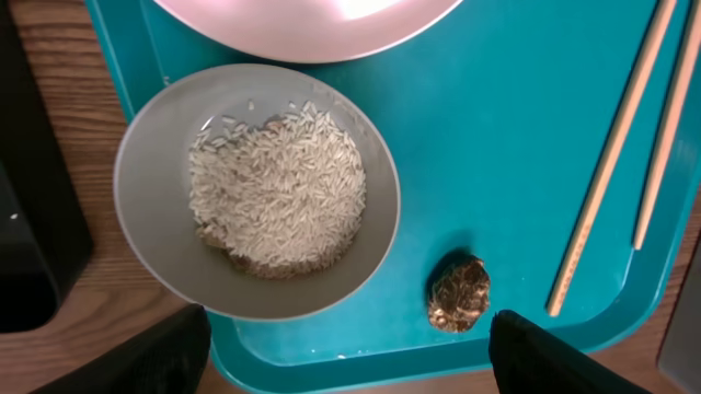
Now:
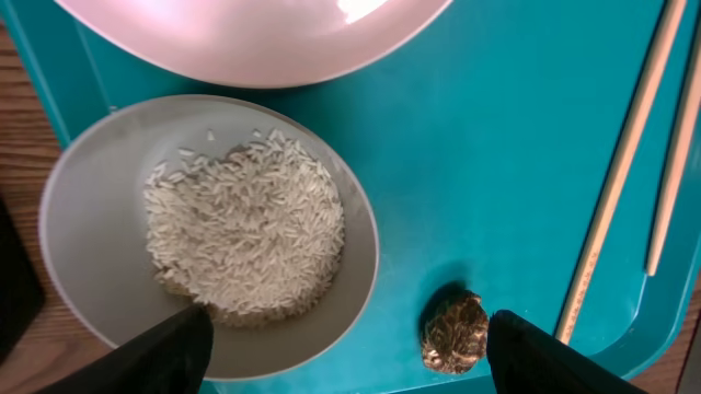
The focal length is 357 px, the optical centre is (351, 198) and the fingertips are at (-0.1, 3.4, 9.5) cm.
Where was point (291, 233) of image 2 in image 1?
[320, 195]
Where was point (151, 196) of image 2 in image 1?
[195, 158]
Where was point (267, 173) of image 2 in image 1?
[300, 141]
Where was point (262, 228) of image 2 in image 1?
[294, 189]
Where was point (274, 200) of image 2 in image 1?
[305, 165]
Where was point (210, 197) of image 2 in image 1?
[249, 160]
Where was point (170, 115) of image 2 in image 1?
[220, 84]
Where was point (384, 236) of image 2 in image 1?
[405, 200]
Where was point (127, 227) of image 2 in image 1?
[175, 184]
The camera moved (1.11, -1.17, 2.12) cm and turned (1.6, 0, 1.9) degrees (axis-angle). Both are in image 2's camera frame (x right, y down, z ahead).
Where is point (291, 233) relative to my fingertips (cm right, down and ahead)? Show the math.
Same point in image 1: (320, 195)
Lens distortion: small
Corrected for the turn = (320, 195) rotated by (-1.6, 0, -1.9) degrees = (320, 206)
Disparity in x = 320 - 291 = 29 px
Pixels from centre = 320 - 351 = -31 px
Depth = (focal length · move right - pixels from centre · move ahead) / disparity = (357 · 1.11 - (-31) · 2.12) / 29 = (396.27 - (-65.72)) / 29 = 461.99 / 29 = 15.9 cm
Right of the camera = (x - centre x) · depth / focal length = (291 - 351) · 15.9 / 357 = -2.7 cm
Down from the camera = (y - centre y) · depth / focal length = (233 - 198) · 15.9 / 357 = 1.6 cm
Offset = (right, down, depth) - fingertips = (-2.7, 1.6, 15.9) - (-0.1, 3.4, 9.5) = (-2.6, -1.8, 6.4) cm
If I closed now, would that point be between the fingertips? no
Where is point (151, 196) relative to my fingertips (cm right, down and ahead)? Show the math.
Same point in image 1: (195, 158)
Lens distortion: small
Corrected for the turn = (195, 158) rotated by (-1.6, 0, -1.9) degrees = (194, 173)
Disparity in x = 194 - 151 = 43 px
Pixels from centre = 194 - 351 = -157 px
Depth = (focal length · move right - pixels from centre · move ahead) / disparity = (357 · 1.11 - (-157) · 2.12) / 43 = (396.27 - (-332.84)) / 43 = 729.11 / 43 = 17.0 cm
Right of the camera = (x - centre x) · depth / focal length = (151 - 351) · 17.0 / 357 = -9.5 cm
Down from the camera = (y - centre y) · depth / focal length = (196 - 198) · 17.0 / 357 = -0.1 cm
Offset = (right, down, depth) - fingertips = (-9.5, -0.1, 17.0) - (-0.1, 3.4, 9.5) = (-9.4, -3.5, 7.5) cm
If I closed now, would that point be between the fingertips? no
